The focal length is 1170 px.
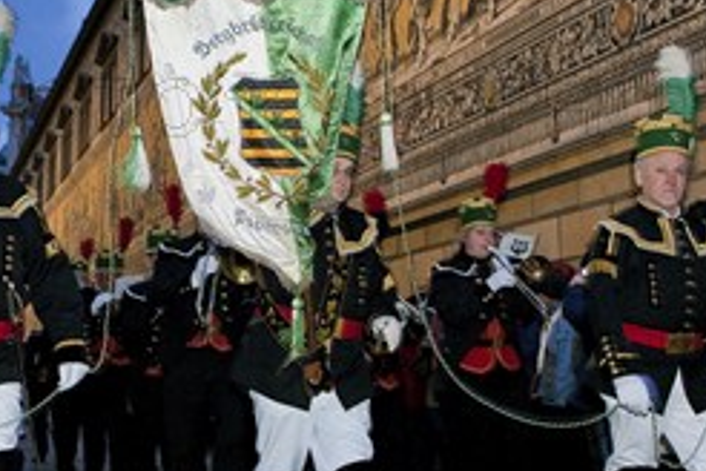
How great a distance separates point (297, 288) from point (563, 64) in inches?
206

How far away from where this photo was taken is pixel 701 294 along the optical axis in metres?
5.14

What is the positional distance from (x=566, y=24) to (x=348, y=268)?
4.93 m

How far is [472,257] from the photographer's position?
24.2 ft

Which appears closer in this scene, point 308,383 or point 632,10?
point 308,383

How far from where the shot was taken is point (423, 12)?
40.3 ft

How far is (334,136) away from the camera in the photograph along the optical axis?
5251mm

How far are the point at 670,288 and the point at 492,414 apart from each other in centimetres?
242

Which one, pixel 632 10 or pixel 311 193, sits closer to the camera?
pixel 311 193

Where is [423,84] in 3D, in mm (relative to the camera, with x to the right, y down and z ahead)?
(710, -1562, 12280)

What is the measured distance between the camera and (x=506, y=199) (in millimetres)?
10696

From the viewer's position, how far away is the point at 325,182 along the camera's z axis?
5.16m

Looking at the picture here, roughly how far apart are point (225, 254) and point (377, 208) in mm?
1063

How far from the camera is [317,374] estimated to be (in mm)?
5088

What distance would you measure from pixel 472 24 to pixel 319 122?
6212 mm

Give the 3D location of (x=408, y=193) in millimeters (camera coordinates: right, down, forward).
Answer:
(570, -443, 12529)

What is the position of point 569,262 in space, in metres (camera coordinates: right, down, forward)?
(1.64, 0.20, 9.36)

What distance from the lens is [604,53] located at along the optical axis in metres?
9.05

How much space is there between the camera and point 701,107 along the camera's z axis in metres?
8.00

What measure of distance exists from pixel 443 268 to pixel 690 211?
7.12 ft

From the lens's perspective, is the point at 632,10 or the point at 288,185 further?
the point at 632,10

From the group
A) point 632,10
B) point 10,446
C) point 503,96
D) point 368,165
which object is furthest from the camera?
point 368,165

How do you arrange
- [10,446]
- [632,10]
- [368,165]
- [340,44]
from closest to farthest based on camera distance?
[10,446], [340,44], [632,10], [368,165]
